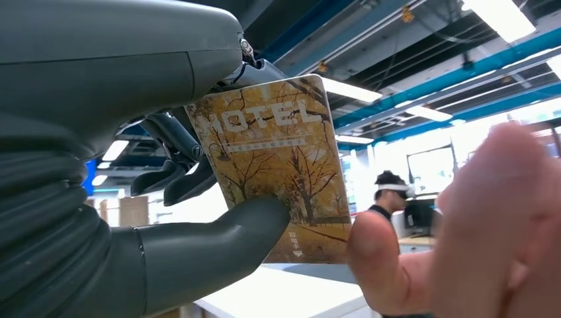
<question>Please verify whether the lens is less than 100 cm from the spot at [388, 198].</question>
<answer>nope</answer>
